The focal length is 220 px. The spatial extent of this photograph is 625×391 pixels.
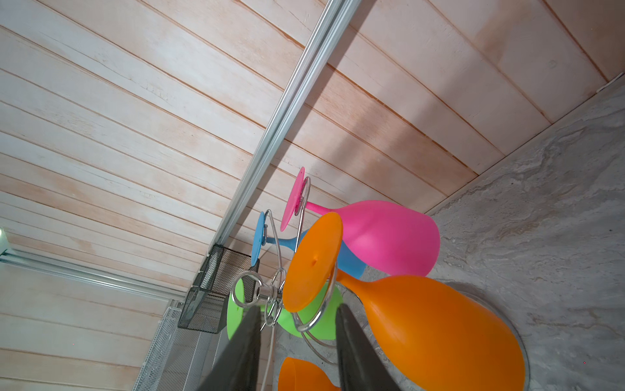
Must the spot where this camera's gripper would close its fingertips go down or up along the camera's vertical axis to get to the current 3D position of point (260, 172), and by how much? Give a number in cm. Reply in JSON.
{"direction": "up", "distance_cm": 8.4}

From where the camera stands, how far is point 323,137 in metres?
0.410

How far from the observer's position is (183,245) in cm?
67.3

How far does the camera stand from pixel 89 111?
0.407 meters

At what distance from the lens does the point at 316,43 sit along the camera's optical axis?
0.269 meters

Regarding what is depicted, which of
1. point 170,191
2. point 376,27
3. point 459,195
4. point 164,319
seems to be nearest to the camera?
point 376,27

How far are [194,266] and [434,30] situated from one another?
32.68 inches

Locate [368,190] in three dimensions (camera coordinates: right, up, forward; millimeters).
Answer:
(156, 3, 482)

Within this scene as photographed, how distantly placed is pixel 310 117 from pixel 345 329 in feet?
1.156

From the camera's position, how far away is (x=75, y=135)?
17.42 inches

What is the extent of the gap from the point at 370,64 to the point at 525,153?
0.292 m

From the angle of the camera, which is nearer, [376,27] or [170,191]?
[376,27]

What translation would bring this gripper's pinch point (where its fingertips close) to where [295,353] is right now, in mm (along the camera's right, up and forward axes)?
(-3, -458, 639)

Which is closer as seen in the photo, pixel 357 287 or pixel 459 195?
pixel 357 287

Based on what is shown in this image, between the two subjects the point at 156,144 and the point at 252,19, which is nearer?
the point at 252,19

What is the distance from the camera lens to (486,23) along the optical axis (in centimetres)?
28.4

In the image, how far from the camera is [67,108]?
0.405m

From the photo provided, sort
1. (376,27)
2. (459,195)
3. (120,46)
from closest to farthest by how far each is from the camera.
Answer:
1. (376,27)
2. (120,46)
3. (459,195)

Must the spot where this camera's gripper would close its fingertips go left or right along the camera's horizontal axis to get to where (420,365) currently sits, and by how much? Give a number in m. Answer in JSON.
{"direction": "right", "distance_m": 0.088}

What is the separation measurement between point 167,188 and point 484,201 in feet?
2.155

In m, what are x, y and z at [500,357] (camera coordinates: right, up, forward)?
(0.141, -0.107, 0.150)

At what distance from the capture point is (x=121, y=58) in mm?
343

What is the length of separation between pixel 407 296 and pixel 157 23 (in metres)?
0.433

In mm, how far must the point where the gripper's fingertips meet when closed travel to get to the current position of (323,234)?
80

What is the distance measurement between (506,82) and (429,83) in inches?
4.32

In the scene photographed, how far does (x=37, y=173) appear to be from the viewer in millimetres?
510

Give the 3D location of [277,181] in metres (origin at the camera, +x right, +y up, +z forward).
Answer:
(-0.044, 0.022, 0.488)
